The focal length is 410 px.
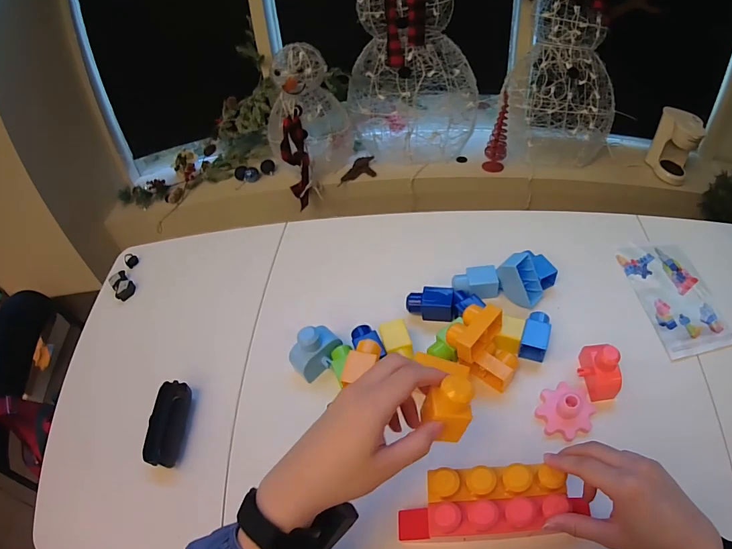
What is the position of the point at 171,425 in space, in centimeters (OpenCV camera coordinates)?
(-25.8, 17.6, 46.2)

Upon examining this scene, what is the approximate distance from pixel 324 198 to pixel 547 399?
1099mm

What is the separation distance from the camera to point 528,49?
1137 mm

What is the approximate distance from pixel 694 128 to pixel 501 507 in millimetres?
1466

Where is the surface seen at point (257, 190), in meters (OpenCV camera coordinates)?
(-0.388, -0.296, 1.396)

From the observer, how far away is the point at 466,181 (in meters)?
1.316

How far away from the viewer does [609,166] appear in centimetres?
122.8

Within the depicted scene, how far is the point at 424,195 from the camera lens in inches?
52.88

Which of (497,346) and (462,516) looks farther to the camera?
(497,346)

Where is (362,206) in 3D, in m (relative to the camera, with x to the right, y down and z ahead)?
(-0.016, -0.223, 1.356)

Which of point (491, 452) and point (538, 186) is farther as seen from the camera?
point (538, 186)

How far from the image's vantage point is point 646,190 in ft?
3.825

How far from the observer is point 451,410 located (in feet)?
0.962

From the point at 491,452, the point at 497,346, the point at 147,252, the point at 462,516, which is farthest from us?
the point at 147,252

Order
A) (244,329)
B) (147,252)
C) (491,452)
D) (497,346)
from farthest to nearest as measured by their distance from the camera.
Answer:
(147,252), (244,329), (497,346), (491,452)

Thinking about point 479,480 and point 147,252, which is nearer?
point 479,480

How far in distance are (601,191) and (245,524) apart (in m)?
1.401

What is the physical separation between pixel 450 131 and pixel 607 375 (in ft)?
3.497

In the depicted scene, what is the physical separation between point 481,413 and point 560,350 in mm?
126

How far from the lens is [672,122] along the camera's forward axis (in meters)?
1.063

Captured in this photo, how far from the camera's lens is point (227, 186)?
1432 millimetres

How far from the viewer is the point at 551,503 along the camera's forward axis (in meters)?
0.277

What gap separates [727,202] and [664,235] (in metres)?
0.600
